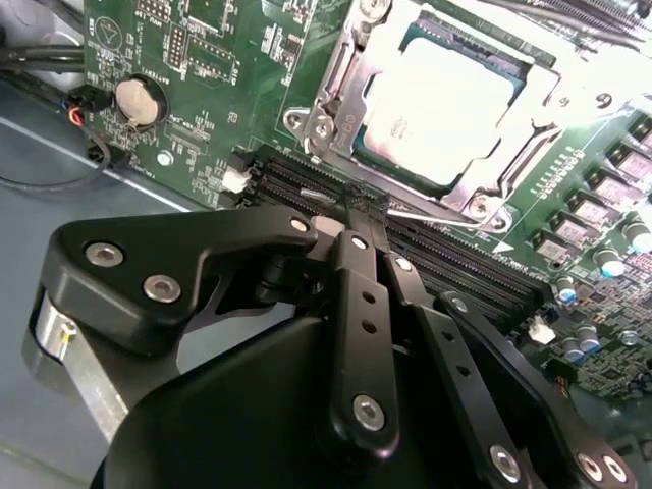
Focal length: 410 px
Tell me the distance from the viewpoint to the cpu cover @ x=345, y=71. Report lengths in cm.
around 14 centimeters
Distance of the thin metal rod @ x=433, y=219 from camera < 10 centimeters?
nope
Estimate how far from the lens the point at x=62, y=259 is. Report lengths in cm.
around 7 centimeters
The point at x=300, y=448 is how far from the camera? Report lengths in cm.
around 6 centimeters
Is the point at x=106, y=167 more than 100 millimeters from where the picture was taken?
yep
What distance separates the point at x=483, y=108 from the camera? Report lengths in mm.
around 137 millimeters
